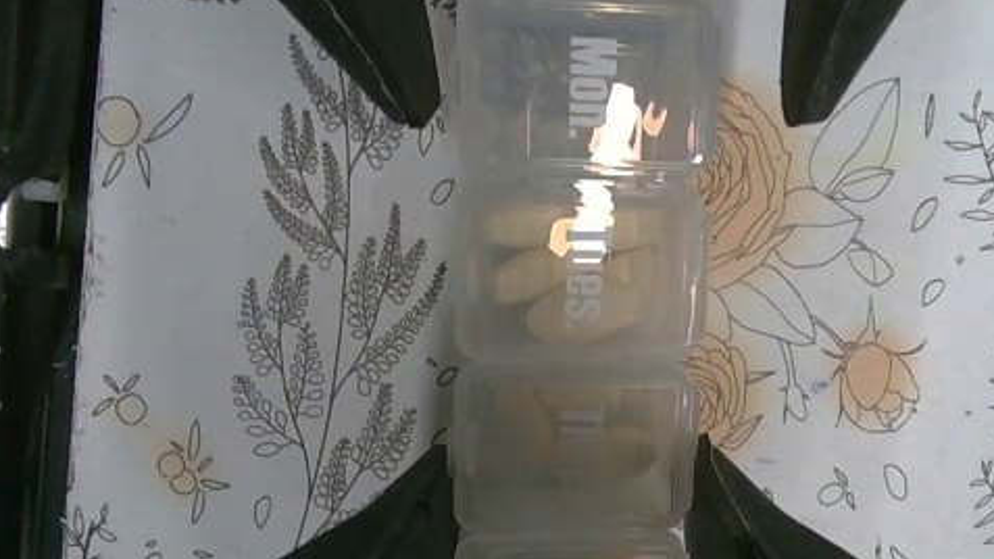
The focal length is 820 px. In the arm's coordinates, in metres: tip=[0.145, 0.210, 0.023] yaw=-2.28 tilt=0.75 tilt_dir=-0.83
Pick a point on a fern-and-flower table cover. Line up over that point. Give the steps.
Fern-and-flower table cover: at (974, 353)
Spot straight below the gripper: (576, 458)
Error right in the picture ≈ 0.082 m
Error up in the picture ≈ 0.016 m
Picture right, in the arm's axes = (cos(yaw), sin(yaw)) = (cos(-2.28), sin(-2.28)) = (-0.651, -0.759)
Picture up, in the arm's axes = (-sin(yaw), cos(yaw)) = (0.759, -0.651)
Move = error right × picture right + error up × picture up = 0.082 × (-0.651, -0.759) + 0.016 × (0.759, -0.651) = (-0.041, -0.073) m
Goal = tip + move = (0.145, 0.210) + (-0.041, -0.073) = (0.104, 0.137) m
Distance to move = √((-0.041)² + (-0.073)²) = 0.084 m
Lined up already (within 0.02 m)? 0.084 ≥ 0.02, so no
